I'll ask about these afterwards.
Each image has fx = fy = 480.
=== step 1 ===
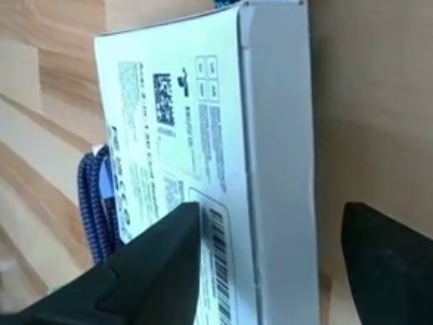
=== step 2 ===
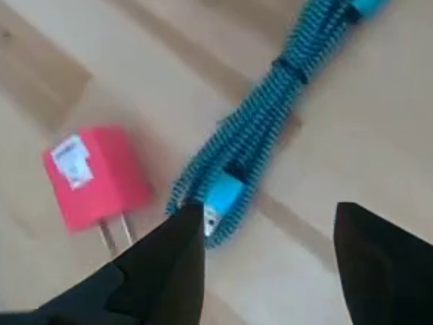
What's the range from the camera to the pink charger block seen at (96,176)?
approximately 20.6 cm
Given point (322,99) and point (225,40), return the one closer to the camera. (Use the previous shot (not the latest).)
point (225,40)
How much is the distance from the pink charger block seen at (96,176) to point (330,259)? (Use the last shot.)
approximately 10.6 cm
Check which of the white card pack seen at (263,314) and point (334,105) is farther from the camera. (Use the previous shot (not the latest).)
point (334,105)
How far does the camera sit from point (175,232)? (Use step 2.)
approximately 8.8 cm
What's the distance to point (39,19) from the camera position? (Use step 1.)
approximately 28.3 cm
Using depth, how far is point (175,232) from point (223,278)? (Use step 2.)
approximately 13.9 cm
